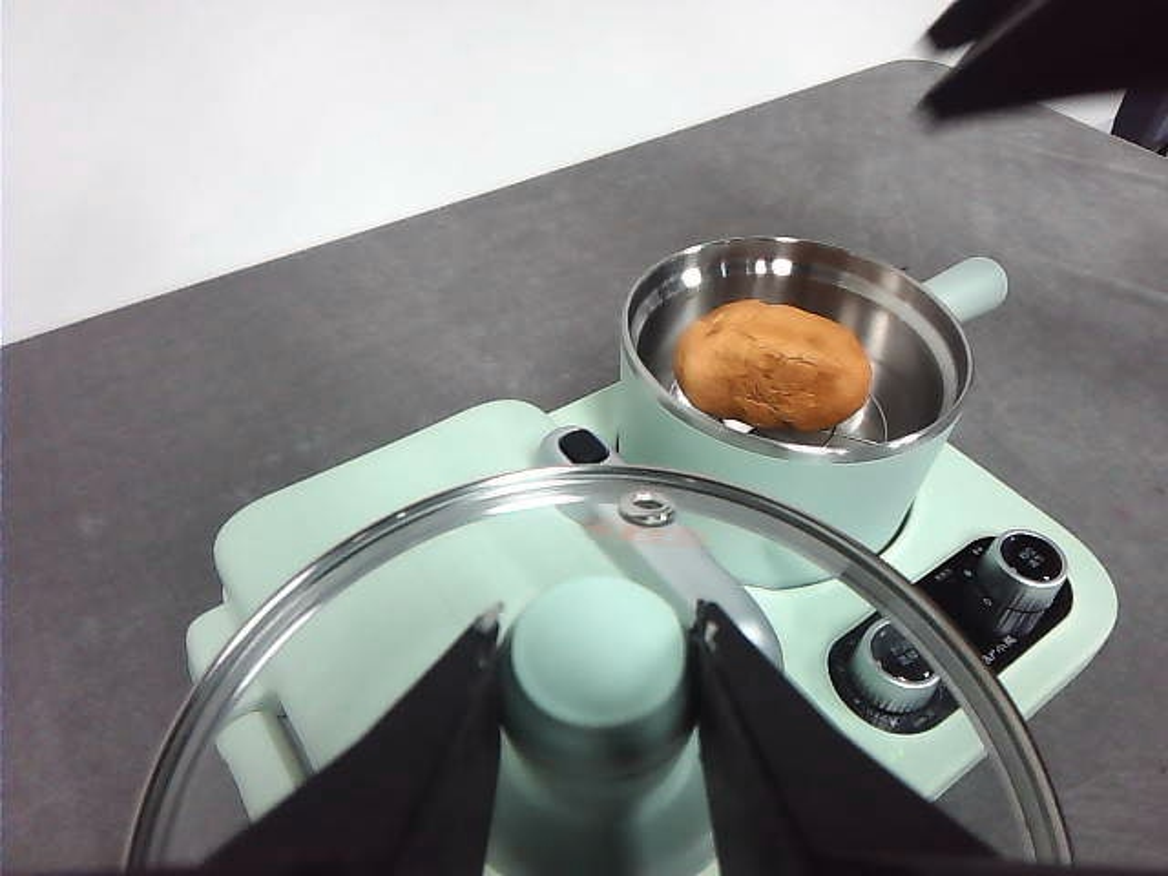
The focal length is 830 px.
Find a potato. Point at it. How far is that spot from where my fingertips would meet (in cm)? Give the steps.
Where the fingertips would meet: pixel (604, 637), depth ≈ 12.3 cm
Potato: pixel (772, 364), depth ≈ 37.1 cm
Forward = object depth − fingertip depth = 37.1 − 12.3 = 24.8 cm
Right of the fingertips ≈ 7.8 cm
Down from the fingertips ≈ -6.3 cm
Total distance = √(forward² + right² + down²) = √(24.8² + 7.8² + (-6.3)²) = 26.8 cm
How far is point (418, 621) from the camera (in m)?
0.327
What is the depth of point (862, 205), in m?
0.733
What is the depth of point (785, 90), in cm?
88.7
